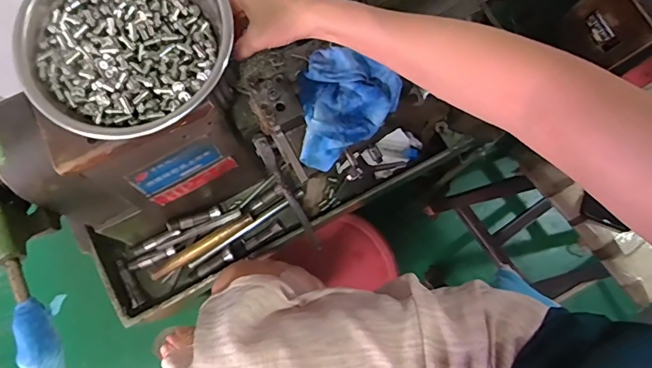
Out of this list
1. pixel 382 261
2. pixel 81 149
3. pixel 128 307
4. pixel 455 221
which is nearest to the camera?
pixel 81 149

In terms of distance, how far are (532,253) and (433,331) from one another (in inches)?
39.21

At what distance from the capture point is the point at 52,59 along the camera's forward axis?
1.207 feet

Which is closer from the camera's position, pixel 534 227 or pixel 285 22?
pixel 285 22

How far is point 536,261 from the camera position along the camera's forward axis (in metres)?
1.302

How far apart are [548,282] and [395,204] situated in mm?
478

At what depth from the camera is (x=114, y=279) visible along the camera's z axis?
0.641 metres

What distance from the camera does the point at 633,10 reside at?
71.1 centimetres

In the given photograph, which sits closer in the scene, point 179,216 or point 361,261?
point 179,216

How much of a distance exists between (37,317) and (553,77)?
0.479 m

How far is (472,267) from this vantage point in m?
1.247

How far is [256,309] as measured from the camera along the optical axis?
46.5 cm

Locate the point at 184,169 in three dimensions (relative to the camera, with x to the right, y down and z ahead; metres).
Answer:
(-0.165, -0.017, 0.524)

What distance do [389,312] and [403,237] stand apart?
3.008 ft

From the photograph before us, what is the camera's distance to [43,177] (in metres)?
0.429

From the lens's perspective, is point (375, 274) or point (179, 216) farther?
point (375, 274)

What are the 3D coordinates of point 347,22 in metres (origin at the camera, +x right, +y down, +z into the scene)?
(0.018, -0.139, 0.388)

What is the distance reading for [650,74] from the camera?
1.248 meters

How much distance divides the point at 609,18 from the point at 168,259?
0.811 meters

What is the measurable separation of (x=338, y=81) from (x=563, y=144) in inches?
9.35

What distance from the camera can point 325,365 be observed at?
41.7cm

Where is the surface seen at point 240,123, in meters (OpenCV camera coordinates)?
(-0.110, -0.078, 0.581)

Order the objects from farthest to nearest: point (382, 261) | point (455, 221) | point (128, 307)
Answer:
point (455, 221) > point (382, 261) > point (128, 307)
